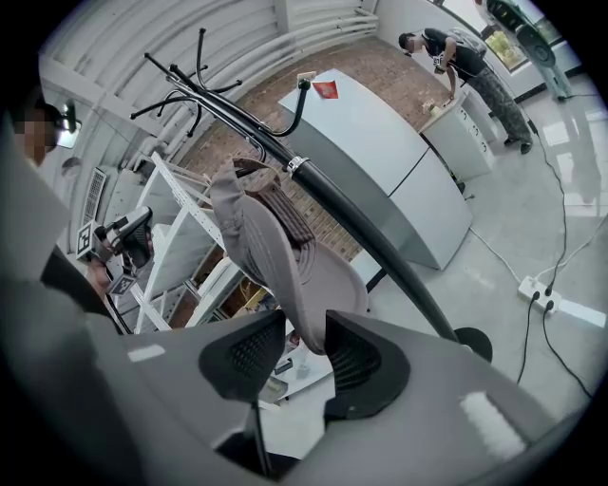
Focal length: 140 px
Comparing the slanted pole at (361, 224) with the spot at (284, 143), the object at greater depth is the spot at (284, 143).
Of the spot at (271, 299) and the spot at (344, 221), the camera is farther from the spot at (271, 299).
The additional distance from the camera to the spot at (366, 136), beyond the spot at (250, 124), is 15.7 inches.
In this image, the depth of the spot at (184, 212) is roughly 24.5 inches.
